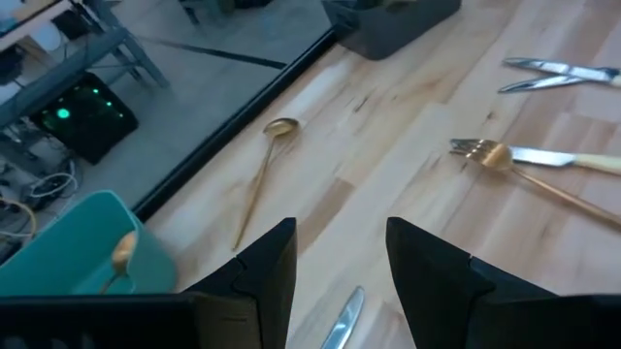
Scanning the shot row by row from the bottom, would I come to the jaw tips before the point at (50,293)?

no

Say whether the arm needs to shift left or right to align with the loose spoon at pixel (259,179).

left

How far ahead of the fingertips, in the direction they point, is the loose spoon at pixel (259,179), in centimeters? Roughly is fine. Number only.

28

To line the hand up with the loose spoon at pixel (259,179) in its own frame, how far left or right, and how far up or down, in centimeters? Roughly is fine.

8 to the left, 8 down

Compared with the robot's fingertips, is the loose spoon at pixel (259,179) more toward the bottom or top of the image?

top

